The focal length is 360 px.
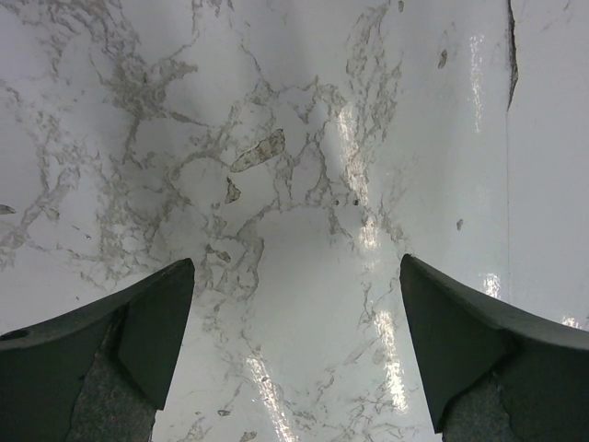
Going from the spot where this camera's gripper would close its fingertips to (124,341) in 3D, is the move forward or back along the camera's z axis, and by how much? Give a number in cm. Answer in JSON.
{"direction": "back", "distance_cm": 5.9}

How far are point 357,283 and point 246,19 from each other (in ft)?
0.418

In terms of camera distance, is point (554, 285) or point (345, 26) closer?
point (345, 26)

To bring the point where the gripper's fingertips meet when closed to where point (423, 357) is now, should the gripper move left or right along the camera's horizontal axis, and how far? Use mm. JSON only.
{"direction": "right", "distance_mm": 44}

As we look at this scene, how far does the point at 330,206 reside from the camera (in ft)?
0.544

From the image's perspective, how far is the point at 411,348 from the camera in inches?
8.12

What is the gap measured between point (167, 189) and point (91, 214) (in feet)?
0.108

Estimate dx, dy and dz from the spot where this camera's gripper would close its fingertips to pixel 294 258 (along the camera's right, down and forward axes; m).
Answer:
(-0.001, -0.001, 0.023)

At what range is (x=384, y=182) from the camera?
166 millimetres

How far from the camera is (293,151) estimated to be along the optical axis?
154mm

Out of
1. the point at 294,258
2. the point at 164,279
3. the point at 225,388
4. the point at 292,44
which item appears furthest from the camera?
the point at 225,388

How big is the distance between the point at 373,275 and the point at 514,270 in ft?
0.270

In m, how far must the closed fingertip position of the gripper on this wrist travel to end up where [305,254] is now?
0.024

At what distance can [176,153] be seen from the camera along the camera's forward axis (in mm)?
146

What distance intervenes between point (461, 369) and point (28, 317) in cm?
17.9

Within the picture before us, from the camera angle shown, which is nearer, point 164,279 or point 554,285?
point 164,279

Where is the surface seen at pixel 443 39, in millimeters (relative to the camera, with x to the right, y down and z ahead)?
(59, -75, 146)

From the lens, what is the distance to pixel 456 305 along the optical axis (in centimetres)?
9.5

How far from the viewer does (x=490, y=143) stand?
167 millimetres

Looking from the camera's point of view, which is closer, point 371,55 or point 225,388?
point 371,55

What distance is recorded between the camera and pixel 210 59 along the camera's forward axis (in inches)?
5.34

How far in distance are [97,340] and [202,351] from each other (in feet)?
0.371

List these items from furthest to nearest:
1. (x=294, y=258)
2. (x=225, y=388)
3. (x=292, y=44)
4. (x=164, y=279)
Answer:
(x=225, y=388) → (x=294, y=258) → (x=292, y=44) → (x=164, y=279)

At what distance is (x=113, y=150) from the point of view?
14.2 cm

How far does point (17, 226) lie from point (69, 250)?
21 millimetres

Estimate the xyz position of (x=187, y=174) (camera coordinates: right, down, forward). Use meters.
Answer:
(-0.047, -0.020, 0.150)

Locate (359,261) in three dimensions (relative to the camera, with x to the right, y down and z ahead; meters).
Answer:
(0.029, 0.019, 0.179)
